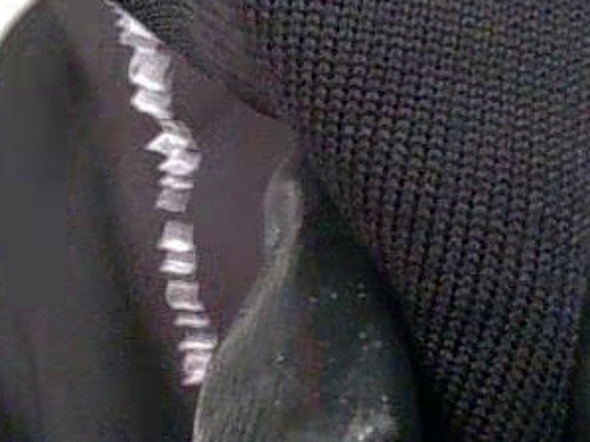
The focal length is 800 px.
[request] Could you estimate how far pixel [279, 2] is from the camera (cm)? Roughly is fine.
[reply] 6 centimeters.
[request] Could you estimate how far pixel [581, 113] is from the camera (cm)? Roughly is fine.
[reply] 6 centimeters.
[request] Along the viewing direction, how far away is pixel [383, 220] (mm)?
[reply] 60 millimeters.
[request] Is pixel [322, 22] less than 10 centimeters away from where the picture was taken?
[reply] Yes.
